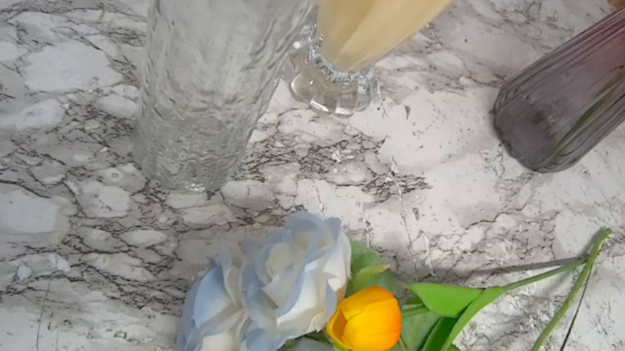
- Which half of the frame is the worse place to drop a tool that must not touch the purple vase, left or right?
- right
- If the items were listed from top to bottom as they appear in the image, would the purple vase come before the orange bloom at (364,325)?
- yes
- Excluding the object nearer the left edge of the view, which one remains, the orange bloom or the purple vase?
- the purple vase
- Trimming the image from the bottom edge upward, which of the purple vase or the orange bloom stays visible longer?
- the purple vase
